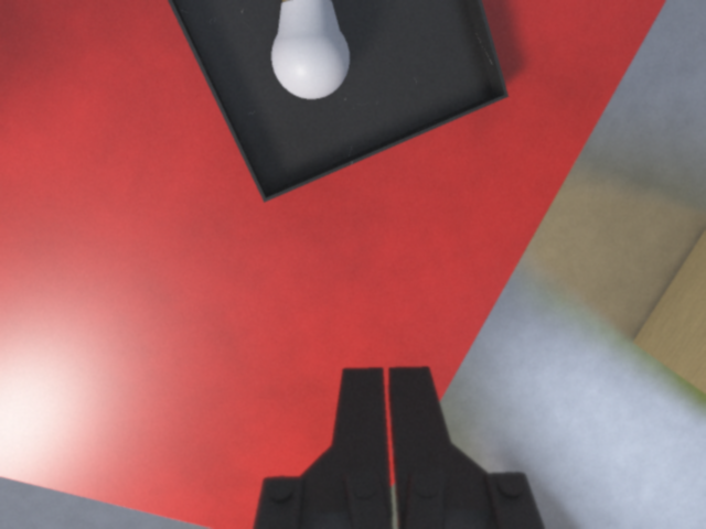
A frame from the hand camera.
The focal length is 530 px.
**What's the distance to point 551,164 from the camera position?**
348 mm or so.

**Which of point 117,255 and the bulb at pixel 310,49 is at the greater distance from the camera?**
My answer is point 117,255.

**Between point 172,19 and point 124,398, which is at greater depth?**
It would be point 124,398.

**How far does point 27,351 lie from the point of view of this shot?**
Point 27,351 sits about 338 mm away.

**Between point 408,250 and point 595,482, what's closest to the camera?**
That would be point 408,250.

